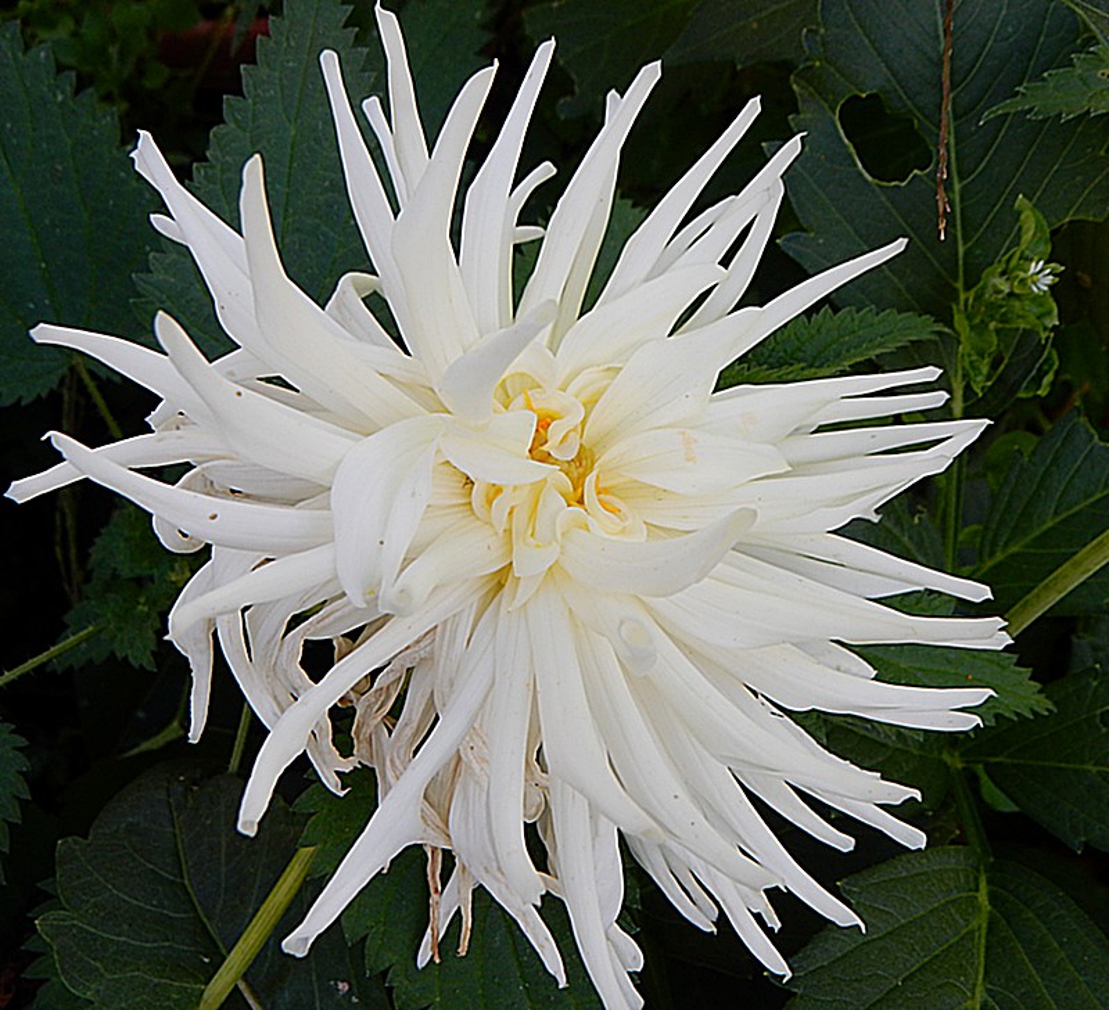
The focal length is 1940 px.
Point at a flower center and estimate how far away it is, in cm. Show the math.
Pixel: (553, 491)
Endpoints: (526, 596), (573, 385)
Size in the image = sqrt((573 - 526)^2 + (596 - 385)^2) = 216 px
Real size: about 3.2 cm
Depth = focal length * real size / size in the image = 1940 * 3.2 / 216 = 28.7 cm
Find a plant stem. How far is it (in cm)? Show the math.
Pixel: (968, 811)
Endpoints: (950, 754), (984, 863)
Size in the image = sqrt((984 - 950)^2 + (863 - 754)^2) = 114 px
Real size: about 2.3 cm
Depth = focal length * real size / size in the image = 1940 * 2.3 / 114 = 39.1 cm
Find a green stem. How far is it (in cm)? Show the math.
Pixel: (953, 510)
Endpoints: (950, 570), (957, 457)
Size in the image = sqrt((957 - 950)^2 + (570 - 457)^2) = 113 px
Real size: about 2.3 cm
Depth = focal length * real size / size in the image = 1940 * 2.3 / 113 = 39.5 cm
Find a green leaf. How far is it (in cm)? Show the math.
Pixel: (408, 913)
Endpoints: (297, 808), (591, 1007)
Size in the image = sqrt((591 - 297)^2 + (1007 - 808)^2) = 355 px
Real size: about 6.3 cm
Depth = focal length * real size / size in the image = 1940 * 6.3 / 355 = 34.4 cm
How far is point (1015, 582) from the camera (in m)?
0.398
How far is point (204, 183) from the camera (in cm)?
36.6
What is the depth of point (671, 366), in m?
0.286
